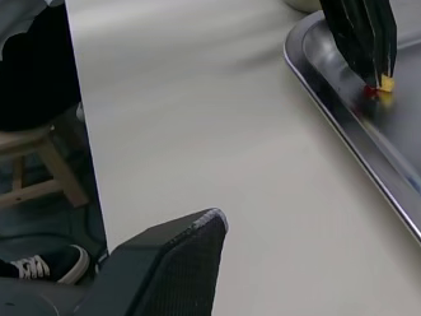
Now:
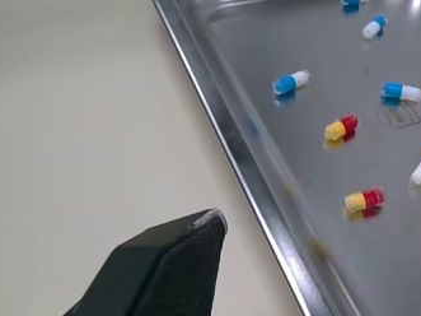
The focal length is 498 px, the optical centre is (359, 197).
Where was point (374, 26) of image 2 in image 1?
out of view
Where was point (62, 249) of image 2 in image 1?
out of view
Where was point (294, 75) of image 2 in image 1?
out of view
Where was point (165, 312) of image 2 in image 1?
on the gripper
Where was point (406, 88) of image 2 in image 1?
out of view
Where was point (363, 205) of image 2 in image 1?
out of view
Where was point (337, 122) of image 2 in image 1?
out of view
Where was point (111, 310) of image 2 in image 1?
on the gripper
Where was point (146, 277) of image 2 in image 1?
on the gripper
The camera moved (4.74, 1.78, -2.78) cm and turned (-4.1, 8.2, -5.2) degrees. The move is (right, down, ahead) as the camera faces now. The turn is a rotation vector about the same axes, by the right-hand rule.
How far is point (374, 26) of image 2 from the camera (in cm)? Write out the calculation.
Same point in image 1: out of view, so can't triangulate
Depth by eye ≈ 30.7 cm
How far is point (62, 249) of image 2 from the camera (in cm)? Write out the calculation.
Same point in image 1: out of view, so can't triangulate
Depth by eye ≈ 19.6 cm
